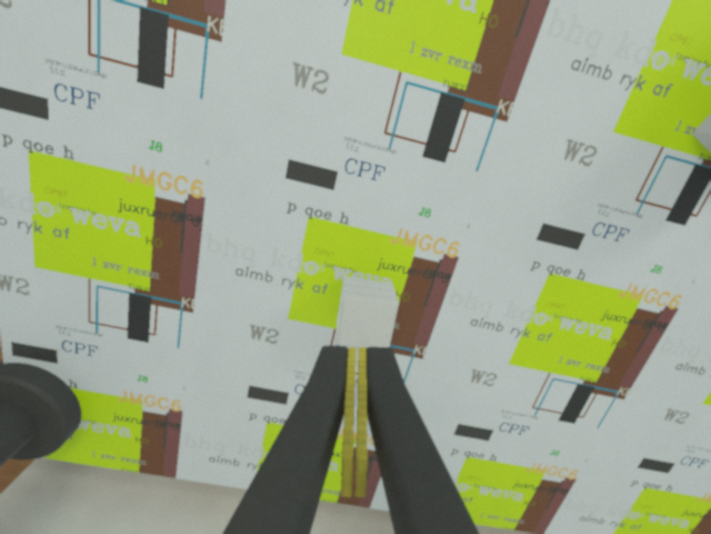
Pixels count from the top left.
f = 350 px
What depth does the camera see the block located at (366, 313) at? Round it. Answer: 25 cm
What depth does the camera see point (88, 455) at? Round it. Answer: 33 cm
What depth does the camera see point (579, 23) at? Round it. Answer: 23 cm
What depth does the camera see point (292, 348) at? Round it. Answer: 30 cm
